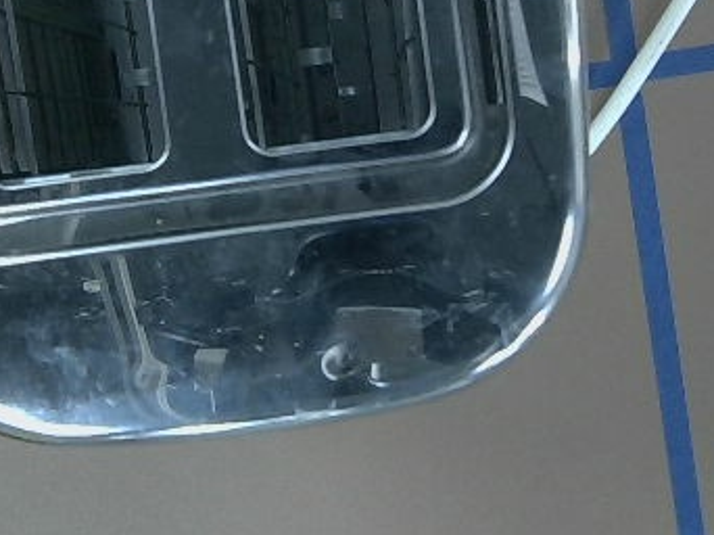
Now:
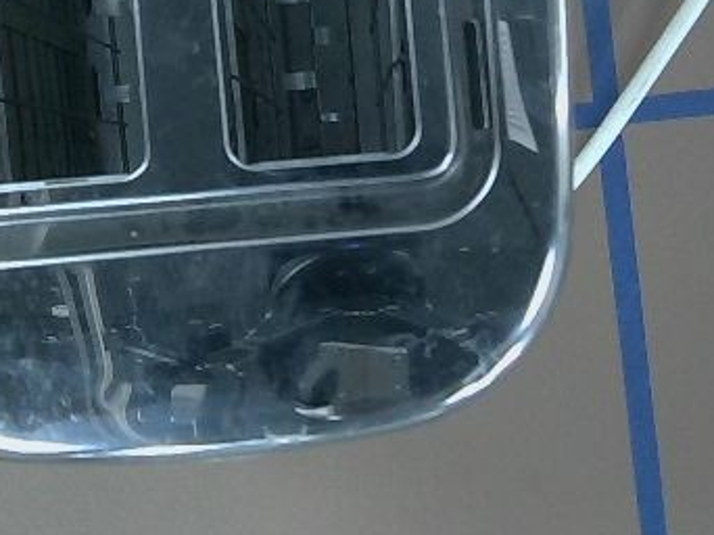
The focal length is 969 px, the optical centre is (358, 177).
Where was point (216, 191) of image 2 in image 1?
[236, 177]
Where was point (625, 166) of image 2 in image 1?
[645, 122]
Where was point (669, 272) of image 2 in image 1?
[692, 227]
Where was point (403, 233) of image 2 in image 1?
[423, 210]
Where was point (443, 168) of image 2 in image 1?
[459, 144]
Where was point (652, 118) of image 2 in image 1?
[671, 73]
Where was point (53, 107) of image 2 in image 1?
[74, 94]
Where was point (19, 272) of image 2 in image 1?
[50, 264]
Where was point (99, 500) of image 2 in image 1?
[140, 470]
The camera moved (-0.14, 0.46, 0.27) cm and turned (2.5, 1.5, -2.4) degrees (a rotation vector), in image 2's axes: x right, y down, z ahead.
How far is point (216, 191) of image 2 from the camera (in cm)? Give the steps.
Match in image 1: (236, 177)
Lens distortion: small
Without the rotation = (236, 177) rotated by (-2.5, -1.5, 2.4) degrees = (209, 214)
Shift in y = 214 − 191 = 23 px
Pixels from centre = 214 − 177 = 37 px
Depth = (focal length × move down − pixels from centre × move ahead) / shift = (969 × 0.46 − 37 × 0.27) / 23 = (445.74 − 9.99) / 23 = 435.75 / 23 = 18.9 cm
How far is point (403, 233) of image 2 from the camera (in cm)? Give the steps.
Match in image 1: (423, 210)
Lens distortion: small
Without the rotation = (423, 210) rotated by (-2.5, -1.5, 2.4) degrees = (395, 255)
Shift in y = 255 − 233 = 22 px
Pixels from centre = 255 − 177 = 78 px
Depth = (focal length × move down − pixels from centre × move ahead) / shift = (969 × 0.46 − 78 × 0.27) / 22 = (445.74 − 21.06) / 22 = 424.68 / 22 = 19.3 cm
